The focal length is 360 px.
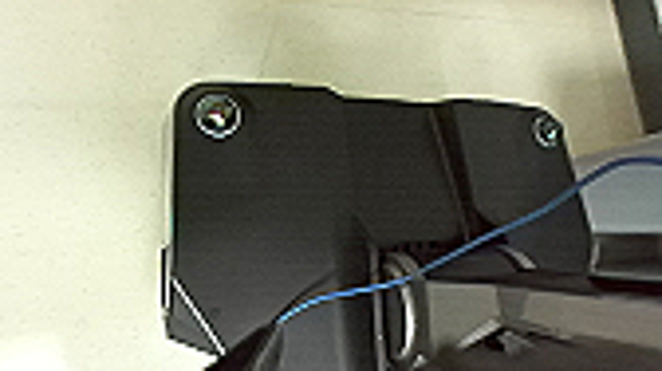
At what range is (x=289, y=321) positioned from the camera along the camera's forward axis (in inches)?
15.80

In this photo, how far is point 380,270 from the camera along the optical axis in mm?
401

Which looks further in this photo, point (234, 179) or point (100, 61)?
point (100, 61)

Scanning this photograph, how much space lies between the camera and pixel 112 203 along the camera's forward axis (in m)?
0.65

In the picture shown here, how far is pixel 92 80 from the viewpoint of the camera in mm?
674

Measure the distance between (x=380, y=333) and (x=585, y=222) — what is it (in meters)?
0.43

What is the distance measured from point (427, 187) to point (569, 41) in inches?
36.49

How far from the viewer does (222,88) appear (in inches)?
17.74

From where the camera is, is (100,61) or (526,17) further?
(526,17)

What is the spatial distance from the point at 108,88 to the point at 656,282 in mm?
819

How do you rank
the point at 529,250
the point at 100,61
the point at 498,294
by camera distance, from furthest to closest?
the point at 100,61
the point at 529,250
the point at 498,294

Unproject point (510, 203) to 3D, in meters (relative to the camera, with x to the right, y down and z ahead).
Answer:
(0.277, 0.027, 0.550)

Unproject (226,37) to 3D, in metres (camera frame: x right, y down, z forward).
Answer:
(-0.221, -0.315, 0.760)

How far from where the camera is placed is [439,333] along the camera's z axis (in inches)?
13.41

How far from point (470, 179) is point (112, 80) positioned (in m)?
0.67

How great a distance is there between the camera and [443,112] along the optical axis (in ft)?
1.92

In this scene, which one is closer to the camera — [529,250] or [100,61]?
[529,250]

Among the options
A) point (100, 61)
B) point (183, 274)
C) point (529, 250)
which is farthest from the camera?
point (100, 61)

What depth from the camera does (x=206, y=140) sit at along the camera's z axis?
1.426 feet

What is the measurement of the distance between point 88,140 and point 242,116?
0.39m

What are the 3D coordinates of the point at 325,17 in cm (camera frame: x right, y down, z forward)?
(-1.3, -39.9, 84.9)

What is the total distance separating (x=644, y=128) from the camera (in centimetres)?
112.0

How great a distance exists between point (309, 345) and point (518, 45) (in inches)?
40.74
